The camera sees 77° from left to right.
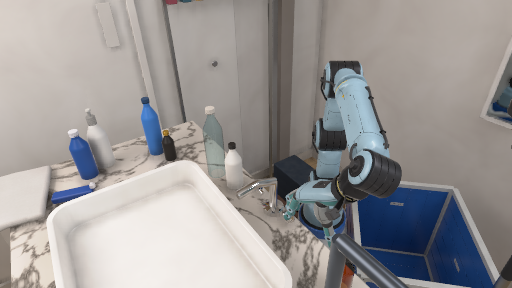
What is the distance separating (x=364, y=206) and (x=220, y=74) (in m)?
1.14

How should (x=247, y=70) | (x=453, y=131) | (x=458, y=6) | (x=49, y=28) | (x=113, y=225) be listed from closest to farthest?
(x=113, y=225) < (x=49, y=28) < (x=458, y=6) < (x=453, y=131) < (x=247, y=70)

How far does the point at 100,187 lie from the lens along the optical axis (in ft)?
3.87

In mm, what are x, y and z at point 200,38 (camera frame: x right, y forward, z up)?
(-314, 1811, 598)

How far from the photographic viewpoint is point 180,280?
0.84 metres

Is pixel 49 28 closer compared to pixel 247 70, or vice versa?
pixel 49 28

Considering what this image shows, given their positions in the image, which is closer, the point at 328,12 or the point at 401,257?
the point at 401,257

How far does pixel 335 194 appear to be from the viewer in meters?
0.66

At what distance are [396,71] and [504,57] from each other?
576mm

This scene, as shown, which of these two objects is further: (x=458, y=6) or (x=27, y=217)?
(x=458, y=6)

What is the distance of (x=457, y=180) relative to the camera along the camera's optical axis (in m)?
1.80

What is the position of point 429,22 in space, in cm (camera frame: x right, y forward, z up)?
(89.2, 164.3, 62.5)

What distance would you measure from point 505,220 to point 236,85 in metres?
1.68

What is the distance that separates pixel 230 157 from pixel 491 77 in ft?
4.27

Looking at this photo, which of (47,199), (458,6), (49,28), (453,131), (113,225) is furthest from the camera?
(453,131)

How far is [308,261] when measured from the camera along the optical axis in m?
0.89

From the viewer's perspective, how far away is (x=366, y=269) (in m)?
0.46

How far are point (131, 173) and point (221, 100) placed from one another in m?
0.96

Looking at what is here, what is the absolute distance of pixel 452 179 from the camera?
1.82m

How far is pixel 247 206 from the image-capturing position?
3.529 feet

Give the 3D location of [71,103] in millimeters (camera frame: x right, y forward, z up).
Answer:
(-916, 1586, 201)

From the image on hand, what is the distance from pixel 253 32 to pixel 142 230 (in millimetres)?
1429

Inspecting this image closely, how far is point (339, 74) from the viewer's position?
87.9 cm
